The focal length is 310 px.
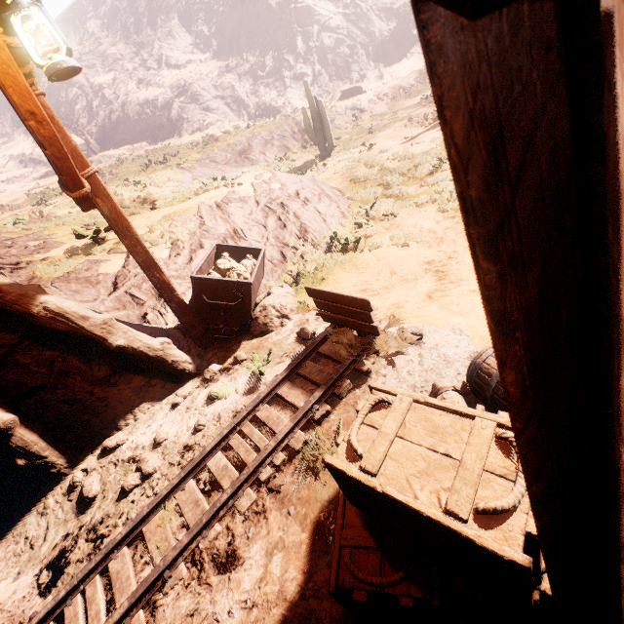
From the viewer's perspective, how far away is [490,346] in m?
3.11

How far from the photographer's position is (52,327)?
3.91 m

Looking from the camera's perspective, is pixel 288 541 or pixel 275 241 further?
pixel 275 241

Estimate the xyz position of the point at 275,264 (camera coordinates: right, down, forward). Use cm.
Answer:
(-87, -113, 743)

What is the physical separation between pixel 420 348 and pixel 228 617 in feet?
10.7

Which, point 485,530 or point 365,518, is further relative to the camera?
point 365,518

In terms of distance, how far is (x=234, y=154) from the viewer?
2336cm

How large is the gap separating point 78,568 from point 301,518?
2585 mm

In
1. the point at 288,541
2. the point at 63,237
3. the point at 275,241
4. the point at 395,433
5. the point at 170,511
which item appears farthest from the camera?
the point at 63,237

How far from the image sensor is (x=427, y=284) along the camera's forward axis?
5.55 meters

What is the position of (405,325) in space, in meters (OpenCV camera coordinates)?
(1.38, 0.19, 4.62)

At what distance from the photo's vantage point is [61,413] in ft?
14.3

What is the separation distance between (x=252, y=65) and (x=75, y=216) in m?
49.1

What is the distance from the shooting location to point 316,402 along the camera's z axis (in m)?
3.69

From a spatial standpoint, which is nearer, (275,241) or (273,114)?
(275,241)

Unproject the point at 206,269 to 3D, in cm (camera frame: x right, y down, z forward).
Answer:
(-197, -79, 580)

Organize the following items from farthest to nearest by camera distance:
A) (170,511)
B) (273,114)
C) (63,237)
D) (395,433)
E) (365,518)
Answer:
(273,114), (63,237), (170,511), (365,518), (395,433)

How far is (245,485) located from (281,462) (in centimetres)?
42

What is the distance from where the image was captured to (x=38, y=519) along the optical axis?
13.3 ft

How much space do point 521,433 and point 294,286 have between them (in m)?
6.38

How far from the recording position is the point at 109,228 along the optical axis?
7.13m

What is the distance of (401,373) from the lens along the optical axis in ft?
12.6

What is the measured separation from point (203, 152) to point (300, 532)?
25829 millimetres
